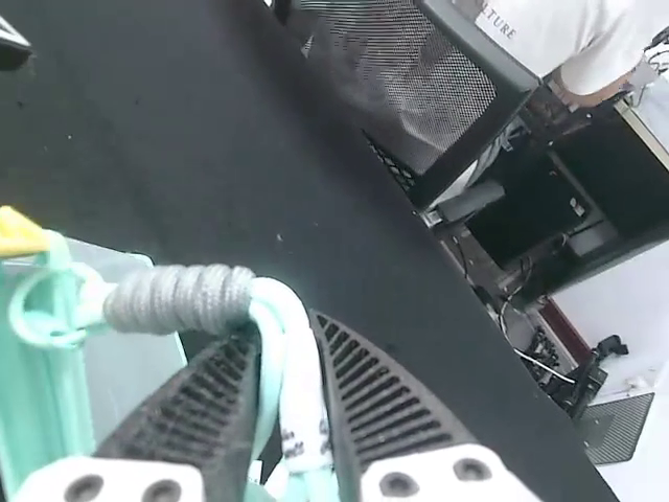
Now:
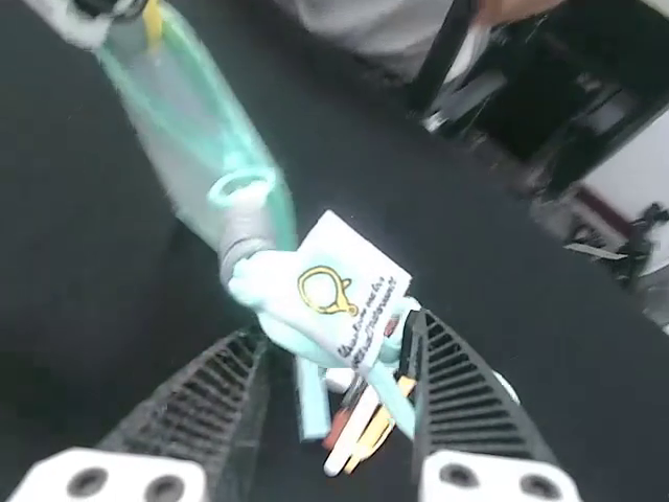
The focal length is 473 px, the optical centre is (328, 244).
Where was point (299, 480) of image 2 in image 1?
out of view
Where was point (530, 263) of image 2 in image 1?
[499, 398]
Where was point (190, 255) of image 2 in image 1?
hidden
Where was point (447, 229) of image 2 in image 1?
[426, 344]
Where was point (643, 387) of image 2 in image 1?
out of view
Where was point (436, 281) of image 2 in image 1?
hidden
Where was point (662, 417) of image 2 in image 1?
out of view
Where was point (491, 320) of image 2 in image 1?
hidden
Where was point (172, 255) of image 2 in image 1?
hidden
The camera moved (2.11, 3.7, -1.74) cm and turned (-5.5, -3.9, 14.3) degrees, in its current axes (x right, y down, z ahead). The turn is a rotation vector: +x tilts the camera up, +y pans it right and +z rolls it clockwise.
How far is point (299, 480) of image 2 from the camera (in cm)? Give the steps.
In image 1: out of view, so can't triangulate
Estimated depth ≈ 31.9 cm
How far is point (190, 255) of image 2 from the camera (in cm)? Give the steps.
In image 1: hidden, so can't triangulate
Estimated depth ≈ 37.7 cm
